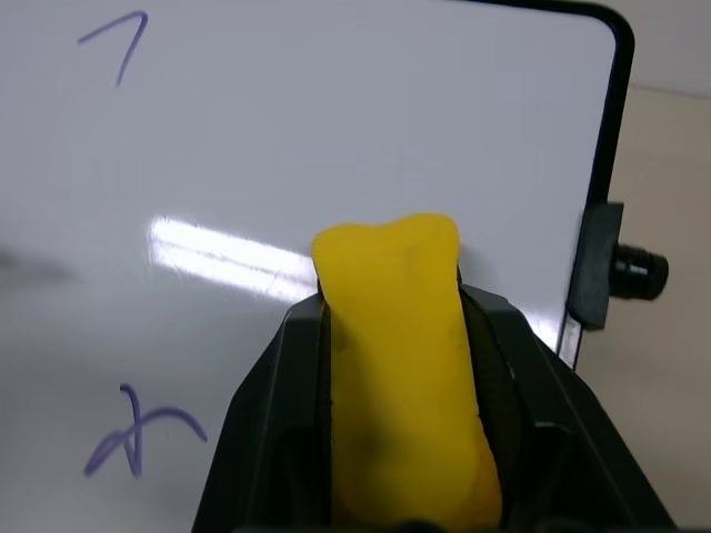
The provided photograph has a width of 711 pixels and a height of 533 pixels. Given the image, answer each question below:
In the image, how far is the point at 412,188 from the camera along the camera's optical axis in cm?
12.1

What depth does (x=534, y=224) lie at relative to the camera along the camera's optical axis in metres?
0.114

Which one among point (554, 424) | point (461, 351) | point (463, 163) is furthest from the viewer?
point (463, 163)

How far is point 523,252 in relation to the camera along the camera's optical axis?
11.3cm

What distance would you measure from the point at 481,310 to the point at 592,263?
0.144 feet

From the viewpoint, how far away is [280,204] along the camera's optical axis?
124 millimetres

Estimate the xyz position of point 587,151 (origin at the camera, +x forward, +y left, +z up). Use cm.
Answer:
(11.8, -6.4, 3.1)

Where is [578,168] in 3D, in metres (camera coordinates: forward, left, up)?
(0.117, -0.061, 0.026)

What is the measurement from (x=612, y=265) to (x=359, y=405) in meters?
0.073

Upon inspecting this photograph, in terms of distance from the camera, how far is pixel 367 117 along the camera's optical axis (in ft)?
0.421

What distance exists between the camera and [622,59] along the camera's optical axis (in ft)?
0.410

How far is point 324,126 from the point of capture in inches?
5.09

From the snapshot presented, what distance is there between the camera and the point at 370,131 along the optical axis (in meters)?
0.127

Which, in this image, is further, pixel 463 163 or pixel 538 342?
pixel 463 163

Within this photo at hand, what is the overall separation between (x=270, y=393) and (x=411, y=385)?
29 millimetres

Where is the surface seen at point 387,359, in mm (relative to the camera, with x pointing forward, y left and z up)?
(86, -7, -18)

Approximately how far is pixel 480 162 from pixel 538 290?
0.124ft

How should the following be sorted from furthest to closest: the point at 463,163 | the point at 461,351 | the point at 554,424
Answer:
the point at 463,163 > the point at 461,351 > the point at 554,424

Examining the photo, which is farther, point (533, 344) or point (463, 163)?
point (463, 163)

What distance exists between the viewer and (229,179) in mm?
128

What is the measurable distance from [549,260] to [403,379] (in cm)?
5.4

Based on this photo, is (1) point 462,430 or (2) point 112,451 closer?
(1) point 462,430

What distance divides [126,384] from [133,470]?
21mm
